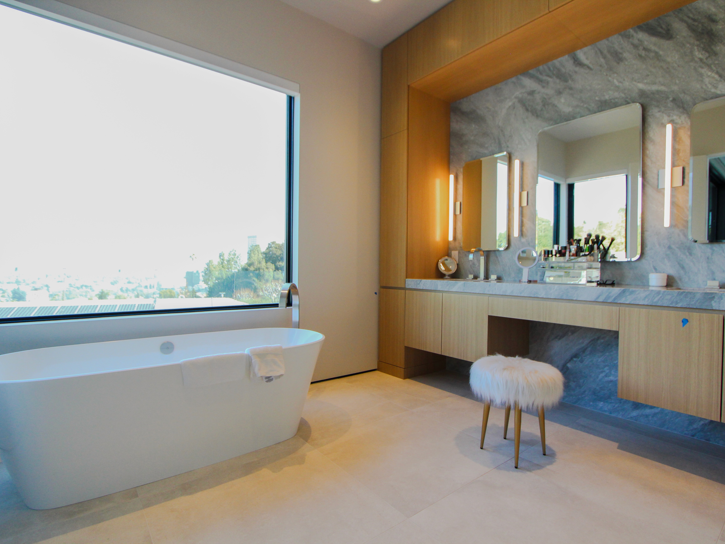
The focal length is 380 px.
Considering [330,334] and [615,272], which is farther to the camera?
[330,334]

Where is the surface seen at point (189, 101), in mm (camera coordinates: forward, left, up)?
(2916, 1296, 1276)

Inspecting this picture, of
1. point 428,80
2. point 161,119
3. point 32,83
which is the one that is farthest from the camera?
point 428,80

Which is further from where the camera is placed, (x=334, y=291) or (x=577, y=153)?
(x=334, y=291)

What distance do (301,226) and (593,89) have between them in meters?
2.46

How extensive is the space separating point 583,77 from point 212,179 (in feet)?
9.58

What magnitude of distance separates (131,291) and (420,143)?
264 cm

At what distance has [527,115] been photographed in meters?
3.15

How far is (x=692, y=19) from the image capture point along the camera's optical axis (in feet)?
7.37

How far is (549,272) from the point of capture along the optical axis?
2861 mm

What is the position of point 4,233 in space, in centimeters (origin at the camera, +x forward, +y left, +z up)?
(227, 205, 22)

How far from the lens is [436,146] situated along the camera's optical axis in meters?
3.67

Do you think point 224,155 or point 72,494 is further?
point 224,155

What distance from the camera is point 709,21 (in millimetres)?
2184

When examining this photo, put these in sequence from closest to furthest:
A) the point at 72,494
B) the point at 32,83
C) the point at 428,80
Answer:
the point at 72,494
the point at 32,83
the point at 428,80

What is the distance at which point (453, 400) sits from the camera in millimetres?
2938

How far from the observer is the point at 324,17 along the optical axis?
130 inches

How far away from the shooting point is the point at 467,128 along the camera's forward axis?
3633 millimetres

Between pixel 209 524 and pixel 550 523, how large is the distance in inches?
53.6

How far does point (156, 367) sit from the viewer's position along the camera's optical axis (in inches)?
70.1

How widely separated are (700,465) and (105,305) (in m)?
3.60

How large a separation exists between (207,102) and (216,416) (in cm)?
234

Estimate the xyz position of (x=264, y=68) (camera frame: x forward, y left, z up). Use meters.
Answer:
(3.07, 0.78, 1.62)
